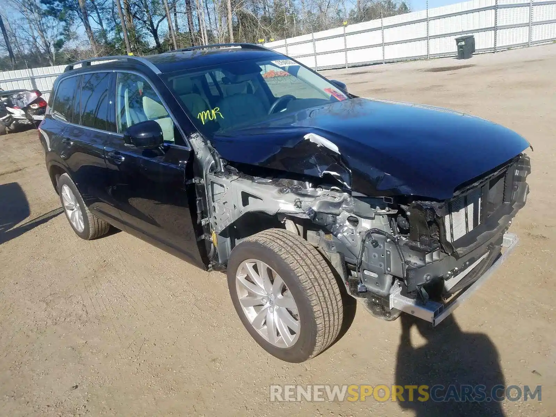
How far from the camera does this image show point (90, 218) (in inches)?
203

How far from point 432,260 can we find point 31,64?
44.8 meters

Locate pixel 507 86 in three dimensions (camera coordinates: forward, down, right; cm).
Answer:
(1110, -308, 579)

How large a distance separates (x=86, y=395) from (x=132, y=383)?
300mm

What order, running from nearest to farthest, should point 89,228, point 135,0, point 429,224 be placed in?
point 429,224 → point 89,228 → point 135,0

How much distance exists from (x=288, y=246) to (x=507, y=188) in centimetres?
152

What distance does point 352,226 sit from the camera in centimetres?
262

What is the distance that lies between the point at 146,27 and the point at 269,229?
35.9 metres

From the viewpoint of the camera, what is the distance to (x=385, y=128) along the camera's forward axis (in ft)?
9.39

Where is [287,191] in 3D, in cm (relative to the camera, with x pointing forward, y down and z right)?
(279, -10, 6)

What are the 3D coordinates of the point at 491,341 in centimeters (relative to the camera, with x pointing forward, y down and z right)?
(290, 88, 140)

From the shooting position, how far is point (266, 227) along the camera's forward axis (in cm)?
343

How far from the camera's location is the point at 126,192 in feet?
13.1

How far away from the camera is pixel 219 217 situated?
3.28 m

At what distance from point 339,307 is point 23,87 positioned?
1097 inches

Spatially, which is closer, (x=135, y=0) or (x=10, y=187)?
(x=10, y=187)

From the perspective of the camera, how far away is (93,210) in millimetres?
4887

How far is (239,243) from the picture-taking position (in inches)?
120

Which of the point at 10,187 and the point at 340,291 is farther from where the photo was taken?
the point at 10,187

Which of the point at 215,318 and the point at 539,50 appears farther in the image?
the point at 539,50

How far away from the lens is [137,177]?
12.3 ft

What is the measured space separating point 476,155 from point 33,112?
17044 millimetres

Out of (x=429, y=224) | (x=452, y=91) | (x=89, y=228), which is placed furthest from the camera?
(x=452, y=91)
